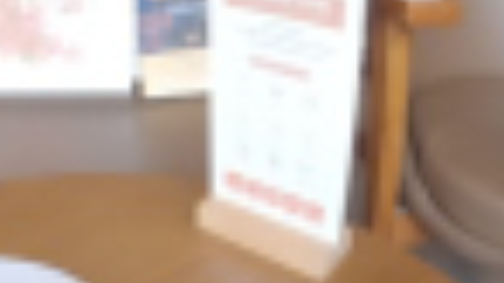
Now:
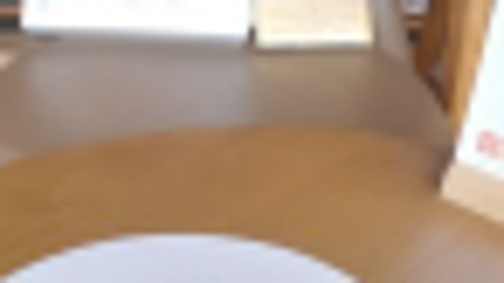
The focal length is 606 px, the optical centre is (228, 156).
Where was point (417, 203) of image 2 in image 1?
[176, 232]
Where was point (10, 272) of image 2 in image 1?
out of view
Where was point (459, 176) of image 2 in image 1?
[213, 209]
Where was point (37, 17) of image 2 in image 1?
out of view
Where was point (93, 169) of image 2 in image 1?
out of view
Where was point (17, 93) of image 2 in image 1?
out of view
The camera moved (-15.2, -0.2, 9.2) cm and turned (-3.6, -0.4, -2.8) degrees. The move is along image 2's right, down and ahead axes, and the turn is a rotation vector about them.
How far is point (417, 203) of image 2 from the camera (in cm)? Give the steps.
In image 1: (176, 232)
Lens distortion: too large to triangulate
Estimated depth ≈ 35.3 cm
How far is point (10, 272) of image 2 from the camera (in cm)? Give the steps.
In image 1: out of view, so can't triangulate
Estimated depth ≈ 29.0 cm
